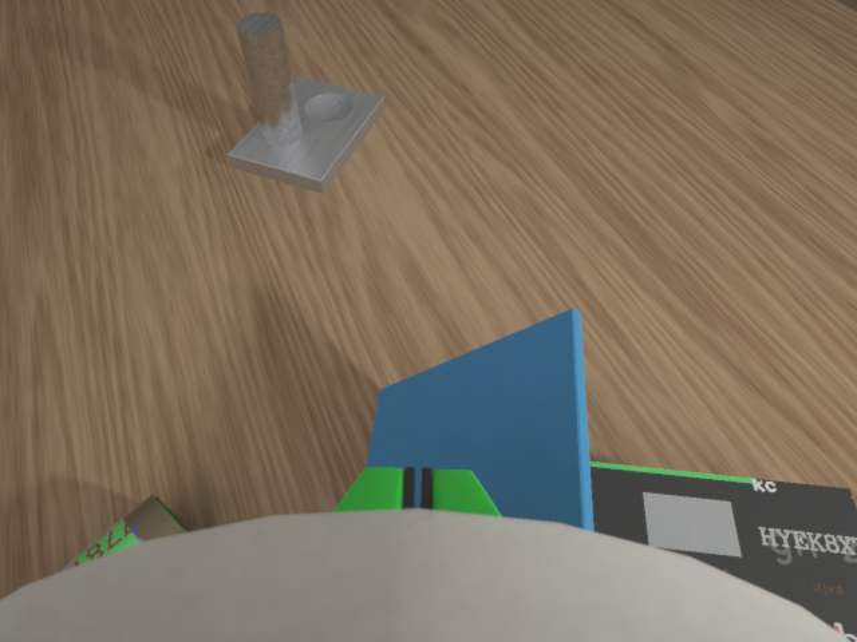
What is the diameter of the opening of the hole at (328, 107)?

1.0 in.

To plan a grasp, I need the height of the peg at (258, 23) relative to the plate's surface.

2.2 in.

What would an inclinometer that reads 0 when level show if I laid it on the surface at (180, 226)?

0 deg.

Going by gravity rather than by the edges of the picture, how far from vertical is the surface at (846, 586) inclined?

90 deg.

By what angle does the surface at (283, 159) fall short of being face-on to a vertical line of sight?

0 deg.

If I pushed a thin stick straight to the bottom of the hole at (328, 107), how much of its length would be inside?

0.2 in.

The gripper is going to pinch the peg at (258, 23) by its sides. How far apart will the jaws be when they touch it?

0.8 in.

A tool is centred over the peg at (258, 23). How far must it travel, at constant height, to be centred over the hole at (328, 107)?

1.3 in.

